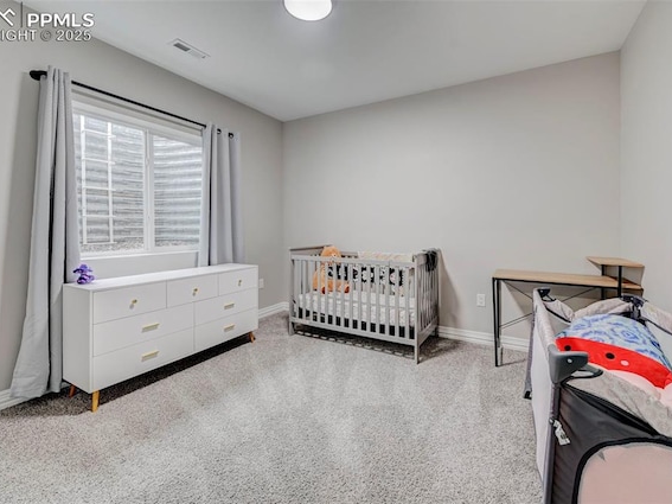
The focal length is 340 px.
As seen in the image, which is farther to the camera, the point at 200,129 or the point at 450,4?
the point at 200,129

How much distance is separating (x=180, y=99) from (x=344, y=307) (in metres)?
2.31

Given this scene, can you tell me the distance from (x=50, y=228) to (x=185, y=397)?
4.36 feet

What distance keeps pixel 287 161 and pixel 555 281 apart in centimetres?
302

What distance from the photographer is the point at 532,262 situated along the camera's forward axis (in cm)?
288

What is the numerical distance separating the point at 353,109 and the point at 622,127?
227 cm

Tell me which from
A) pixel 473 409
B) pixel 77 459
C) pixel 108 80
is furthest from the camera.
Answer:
pixel 108 80

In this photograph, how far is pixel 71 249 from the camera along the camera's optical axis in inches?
81.9

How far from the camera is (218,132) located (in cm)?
318

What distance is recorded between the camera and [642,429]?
84 cm

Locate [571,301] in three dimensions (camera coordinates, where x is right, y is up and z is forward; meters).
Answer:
(1.89, -0.40, 2.79)

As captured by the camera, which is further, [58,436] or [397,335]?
[397,335]

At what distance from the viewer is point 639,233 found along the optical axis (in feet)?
7.19

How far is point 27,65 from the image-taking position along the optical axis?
6.43 feet

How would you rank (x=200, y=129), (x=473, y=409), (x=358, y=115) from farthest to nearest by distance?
(x=358, y=115) > (x=200, y=129) > (x=473, y=409)

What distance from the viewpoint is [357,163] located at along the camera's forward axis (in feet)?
12.0

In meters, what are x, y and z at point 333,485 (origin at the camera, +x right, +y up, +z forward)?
(-0.01, -0.95, 1.37)

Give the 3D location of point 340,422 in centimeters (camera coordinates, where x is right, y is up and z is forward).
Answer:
(2, -91, 182)

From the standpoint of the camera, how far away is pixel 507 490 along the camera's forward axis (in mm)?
1363

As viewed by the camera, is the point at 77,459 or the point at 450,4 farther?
the point at 450,4

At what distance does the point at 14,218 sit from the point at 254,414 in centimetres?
181

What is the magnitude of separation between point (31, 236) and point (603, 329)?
120 inches

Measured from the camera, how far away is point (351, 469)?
57.9 inches
